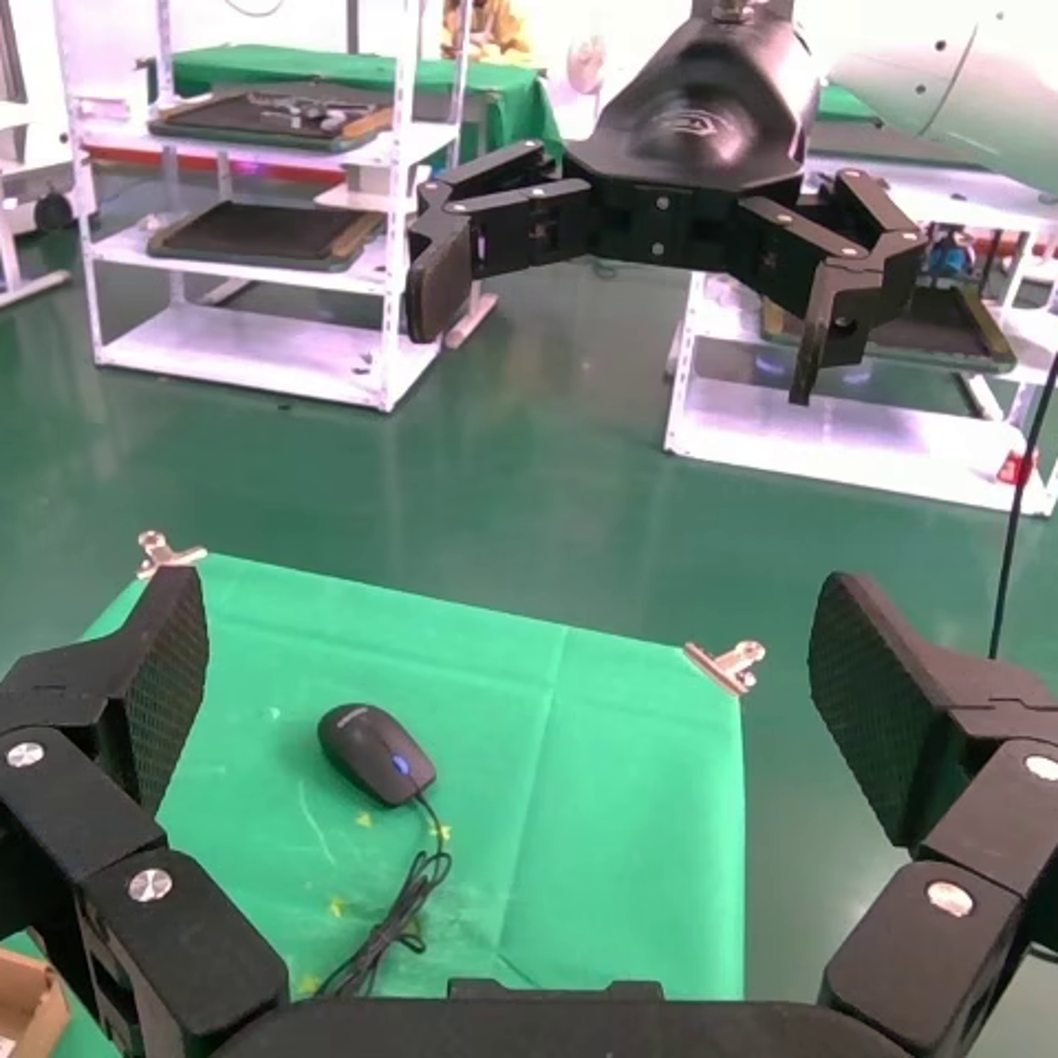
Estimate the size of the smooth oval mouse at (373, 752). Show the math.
Actual size ≈ 8.8 cm
Edge pixels: (334, 708), (412, 796)
Size in the image = sqrt((412 - 334)^2 + (796 - 708)^2) = 118 px
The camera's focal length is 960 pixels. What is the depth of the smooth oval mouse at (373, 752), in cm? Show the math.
Distance = focal length * actual size / size in the image = 960 * 8.8 / 118 = 71.6 cm
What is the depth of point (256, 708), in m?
0.777
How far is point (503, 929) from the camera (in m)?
0.623
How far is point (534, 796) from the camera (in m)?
0.714
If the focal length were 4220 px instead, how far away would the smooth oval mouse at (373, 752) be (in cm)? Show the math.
Distance = focal length * actual size / size in the image = 4220 * 8.8 / 118 = 314.7 cm
